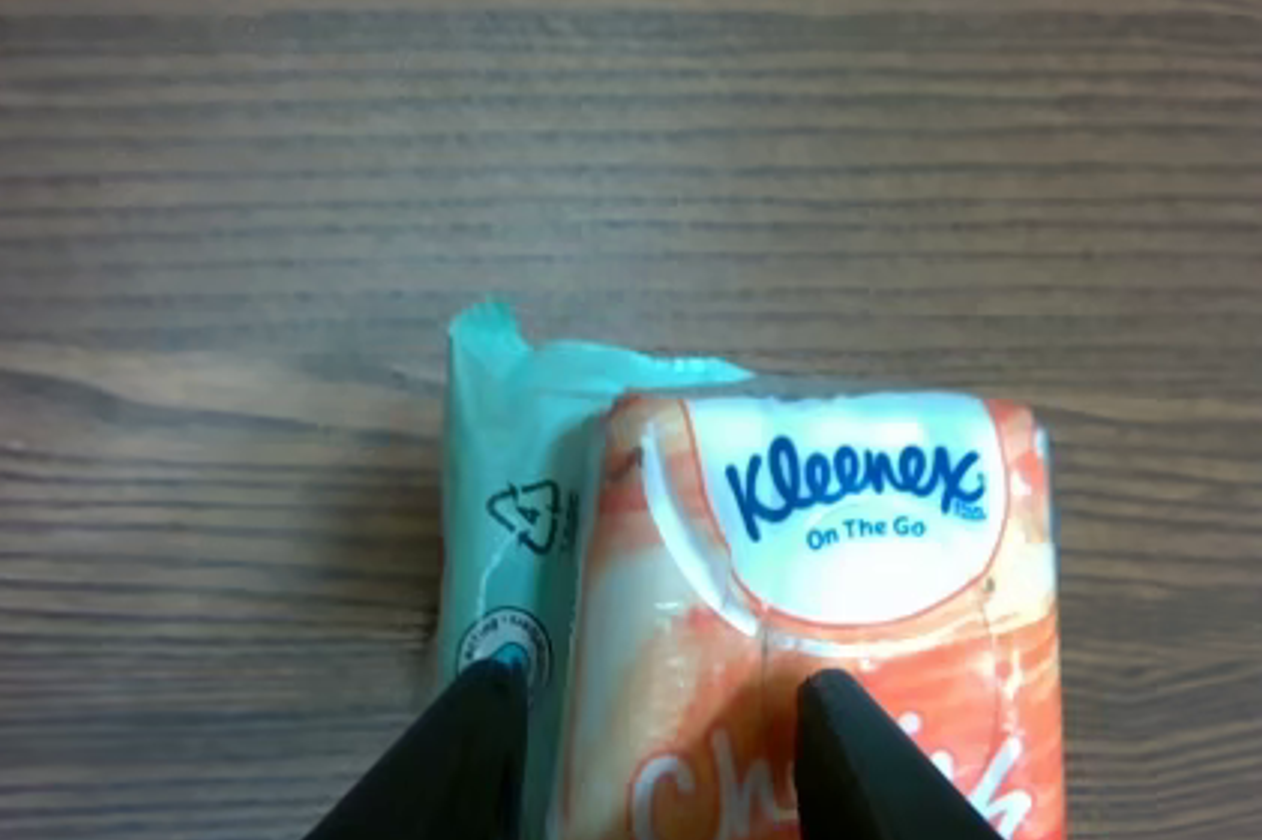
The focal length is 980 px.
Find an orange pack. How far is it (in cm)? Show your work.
Position in the image: (819, 532)
Edge pixels: (573, 651), (1056, 645)
Span in pixels = √((1056 - 573)² + (651 - 645)²) = 483 px
Real span ≈ 5.2 cm
Depth = focal length · real span / span in pixels = 980 · 5.2 / 483 = 10.6 cm
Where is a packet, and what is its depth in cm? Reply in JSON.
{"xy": [529, 397], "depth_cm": 11.8}
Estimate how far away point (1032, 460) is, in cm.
10.8
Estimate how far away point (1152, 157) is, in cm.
28.2
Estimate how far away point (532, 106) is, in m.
0.23
